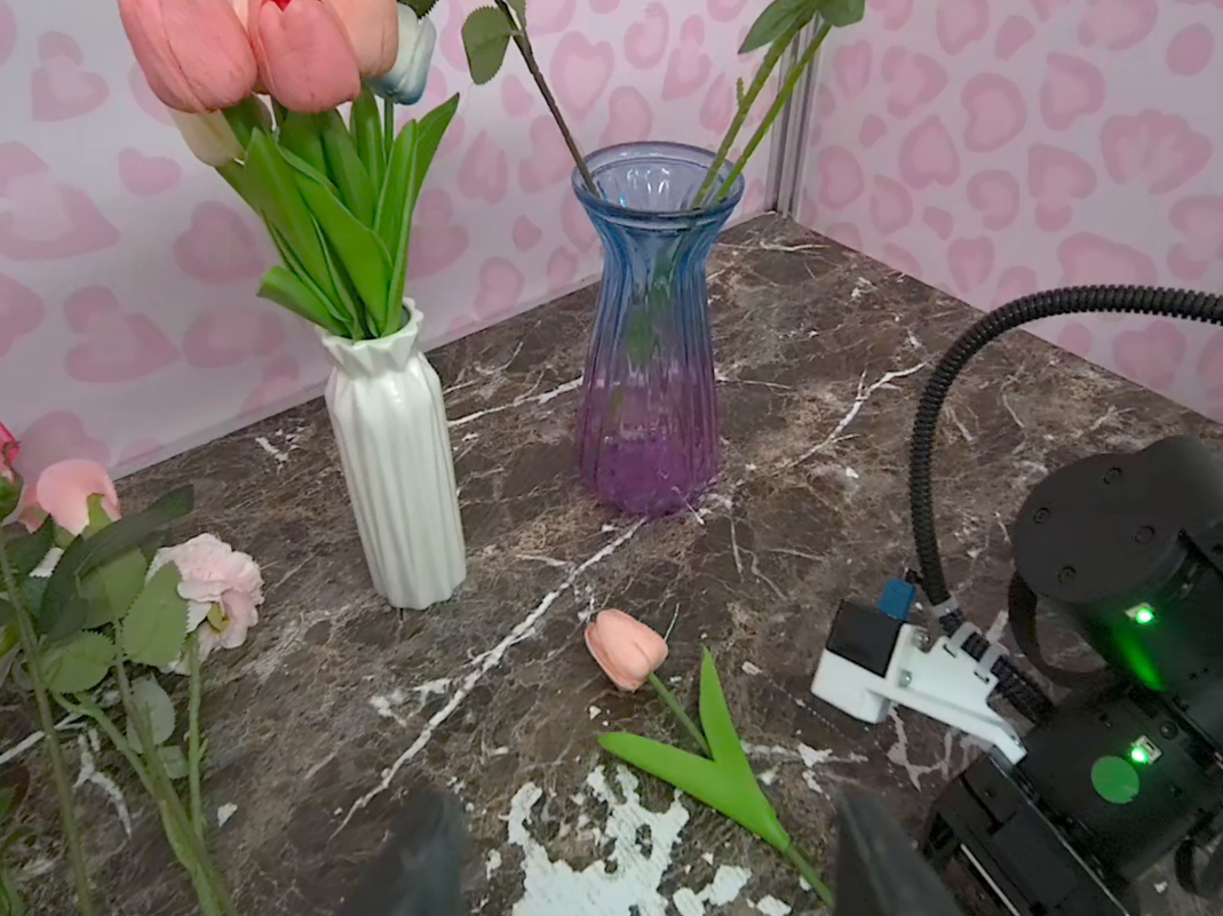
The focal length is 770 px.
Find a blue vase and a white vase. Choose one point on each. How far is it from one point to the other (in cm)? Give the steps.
Blue vase: at (651, 357), depth ~ 48.3 cm
White vase: at (384, 390), depth ~ 39.1 cm
Difference in the image plane ~ 13.7 cm
Depth difference = 48.3 - 39.1 = 9.2 cm
Straight-line distance = sqrt(difference in the image plane**2 + depth difference**2) = sqrt(13.7**2 + 9.2**2) = 16.5 cm
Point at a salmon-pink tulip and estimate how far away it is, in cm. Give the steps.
Pixel: (179, 18)
Opposite edges: (136, 56), (234, 10)
Apparent size = sqrt((234 - 136)**2 + (56 - 10)**2) = 108 px
Actual size ~ 3.5 cm
Distance from the camera = focal length * actual size / apparent size = 770 * 3.5 / 108 = 25.0 cm
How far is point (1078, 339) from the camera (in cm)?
78.7
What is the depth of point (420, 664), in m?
0.452
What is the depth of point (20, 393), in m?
0.540
